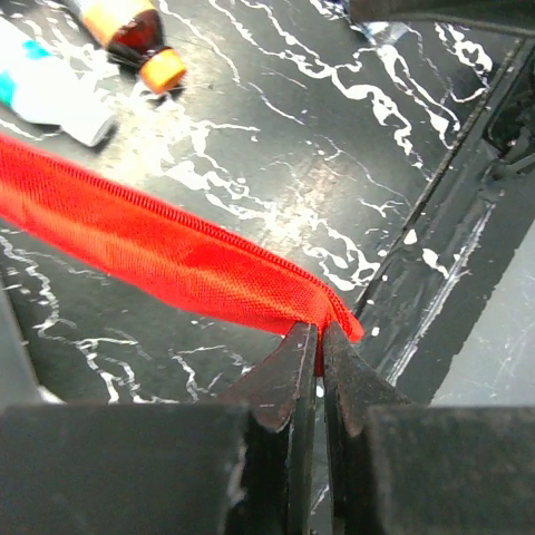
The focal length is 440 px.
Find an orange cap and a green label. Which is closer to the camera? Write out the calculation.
Orange cap: at (163, 71), depth ~ 29.5 cm
Green label: at (2, 86), depth ~ 26.1 cm
Comparison: 26.1 < 29.5
Closer to the camera: green label
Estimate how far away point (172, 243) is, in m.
0.139
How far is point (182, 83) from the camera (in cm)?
33.0
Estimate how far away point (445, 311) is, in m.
0.435
